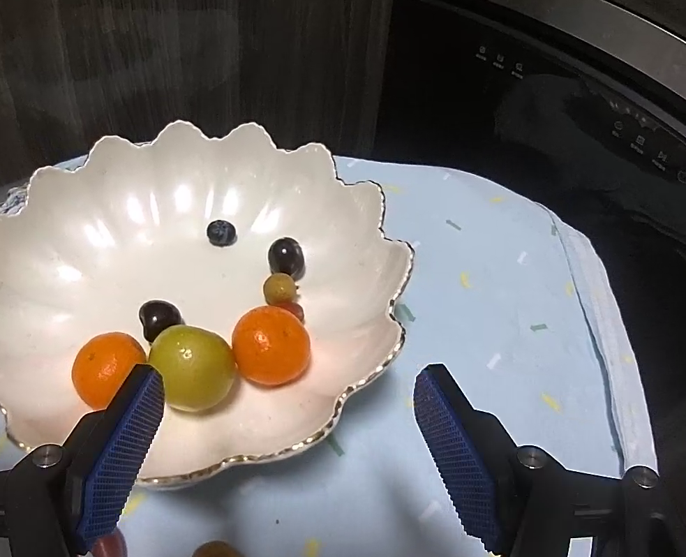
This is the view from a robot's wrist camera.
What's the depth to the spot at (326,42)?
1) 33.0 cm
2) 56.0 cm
2
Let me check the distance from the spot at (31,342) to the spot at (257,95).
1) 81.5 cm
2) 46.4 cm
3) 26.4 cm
2
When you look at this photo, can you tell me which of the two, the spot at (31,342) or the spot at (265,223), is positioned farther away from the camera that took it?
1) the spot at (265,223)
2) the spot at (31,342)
1
